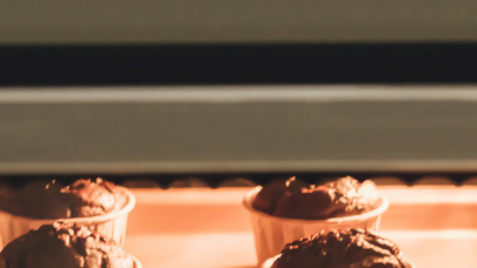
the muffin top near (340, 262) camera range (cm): 55.8
